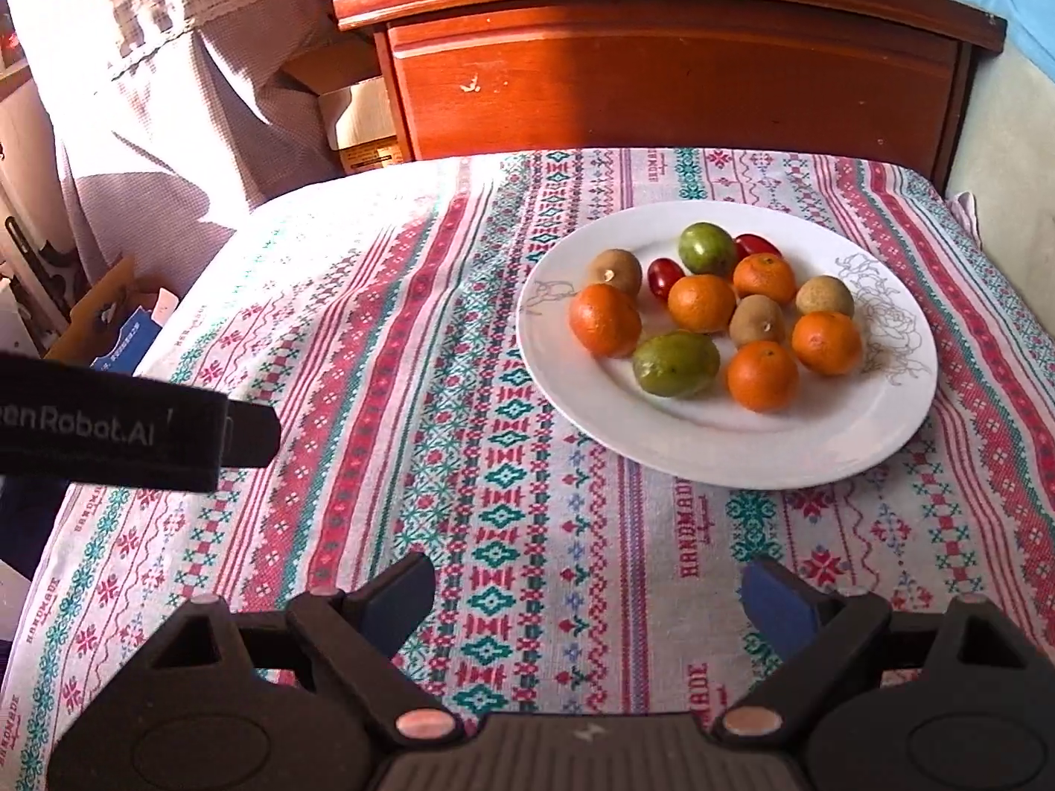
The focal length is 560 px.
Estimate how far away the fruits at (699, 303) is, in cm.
25.1
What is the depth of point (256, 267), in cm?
34.3
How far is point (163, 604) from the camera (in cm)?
18.0
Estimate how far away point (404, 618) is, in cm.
10.8
